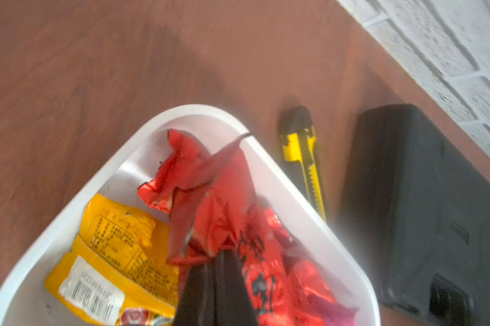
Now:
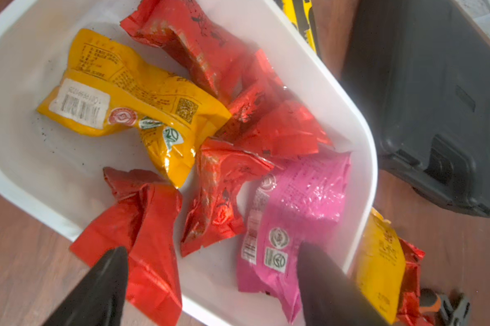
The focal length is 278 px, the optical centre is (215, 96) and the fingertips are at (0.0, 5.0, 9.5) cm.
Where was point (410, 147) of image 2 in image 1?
[410, 297]
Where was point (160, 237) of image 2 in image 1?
out of view
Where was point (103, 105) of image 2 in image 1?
[116, 303]
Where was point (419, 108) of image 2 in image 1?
[418, 252]
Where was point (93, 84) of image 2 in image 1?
[108, 275]
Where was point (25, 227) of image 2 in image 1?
out of view
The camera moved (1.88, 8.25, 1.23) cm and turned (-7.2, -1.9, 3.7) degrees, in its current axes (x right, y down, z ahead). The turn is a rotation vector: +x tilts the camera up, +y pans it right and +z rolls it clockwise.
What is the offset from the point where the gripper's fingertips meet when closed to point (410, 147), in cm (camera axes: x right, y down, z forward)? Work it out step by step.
In image 1: (410, 297)
Lens distortion: small, but non-square pixels can throw off triangulation
Depth by eye ≈ 24.5 cm
Right of the camera ≈ 17.2 cm
Down from the camera ≈ 4.2 cm
Offset = (right, down, depth) − fingertips = (17.2, 4.2, 24.5) − (0.0, 5.0, 9.5) = (17.2, -0.8, 15.0) cm
If I closed now, would that point be between the fingertips? no
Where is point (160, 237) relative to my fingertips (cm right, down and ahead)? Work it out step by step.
In image 1: out of view, so can't triangulate
Depth by eye ≈ 12.5 cm
Right of the camera ≈ -2.5 cm
Down from the camera ≈ 5.9 cm
Offset = (right, down, depth) − fingertips = (-2.5, 5.9, 12.5) − (0.0, 5.0, 9.5) = (-2.5, 0.9, 3.0) cm
If I closed now, would that point be between the fingertips? no
